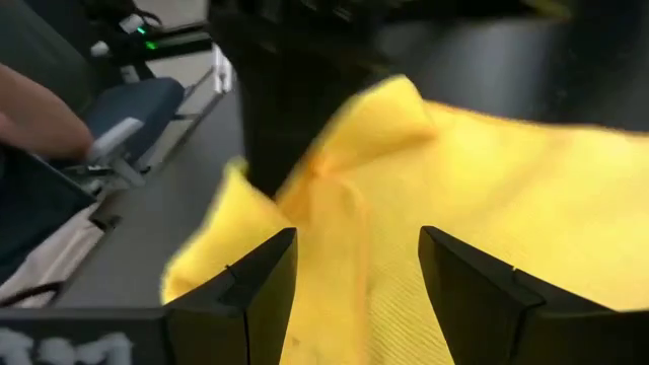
1. Tell me how far into the scene the yellow microfiber towel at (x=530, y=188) sits, measured from the camera. Round it.
16 cm
2. In order to align with the yellow microfiber towel, should the arm translate left or right?
Right
